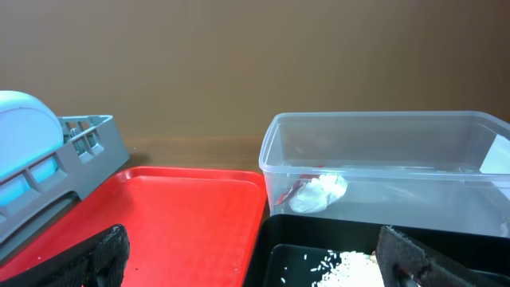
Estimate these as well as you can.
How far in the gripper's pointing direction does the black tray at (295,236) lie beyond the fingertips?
approximately 16.8cm
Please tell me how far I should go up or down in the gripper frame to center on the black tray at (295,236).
down by 16.4cm
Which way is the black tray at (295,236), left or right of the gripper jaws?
right
